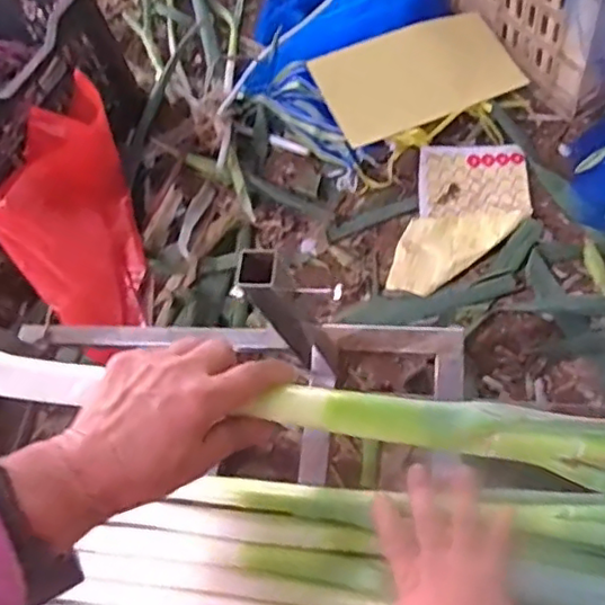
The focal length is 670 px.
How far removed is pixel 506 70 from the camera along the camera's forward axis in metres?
0.99

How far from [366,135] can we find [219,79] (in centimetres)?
30.7

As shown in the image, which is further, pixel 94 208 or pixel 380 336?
pixel 94 208

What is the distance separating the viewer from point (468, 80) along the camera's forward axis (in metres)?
0.99

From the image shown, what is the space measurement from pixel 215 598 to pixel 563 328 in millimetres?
513

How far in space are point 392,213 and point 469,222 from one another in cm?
11.7

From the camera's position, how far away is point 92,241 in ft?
3.10

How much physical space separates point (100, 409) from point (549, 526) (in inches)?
13.94

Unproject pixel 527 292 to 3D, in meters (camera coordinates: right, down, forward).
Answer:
(0.301, -0.014, 0.875)

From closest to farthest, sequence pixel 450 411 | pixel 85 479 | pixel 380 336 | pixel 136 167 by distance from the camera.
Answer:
pixel 85 479, pixel 450 411, pixel 380 336, pixel 136 167

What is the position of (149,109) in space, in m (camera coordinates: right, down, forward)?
(-0.254, -0.322, 1.109)

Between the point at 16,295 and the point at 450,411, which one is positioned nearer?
the point at 450,411

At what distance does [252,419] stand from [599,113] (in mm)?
805

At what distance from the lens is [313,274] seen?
3.193 feet

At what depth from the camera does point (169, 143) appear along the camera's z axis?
1.09 meters

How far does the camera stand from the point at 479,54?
100.0 cm

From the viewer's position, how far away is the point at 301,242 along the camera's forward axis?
99.2cm

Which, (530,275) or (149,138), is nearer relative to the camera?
(530,275)

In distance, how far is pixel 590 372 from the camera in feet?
2.69

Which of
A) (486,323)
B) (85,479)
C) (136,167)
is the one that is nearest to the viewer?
(85,479)

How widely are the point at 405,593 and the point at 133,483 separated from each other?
0.23m

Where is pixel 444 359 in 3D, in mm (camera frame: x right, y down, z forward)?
(135, 53, 637)

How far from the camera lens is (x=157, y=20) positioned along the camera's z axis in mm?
1229
